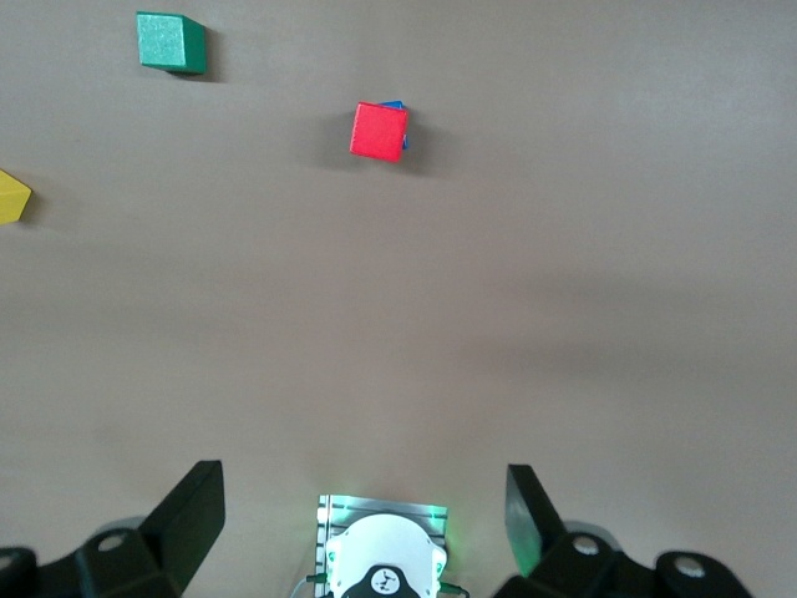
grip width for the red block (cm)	5.0
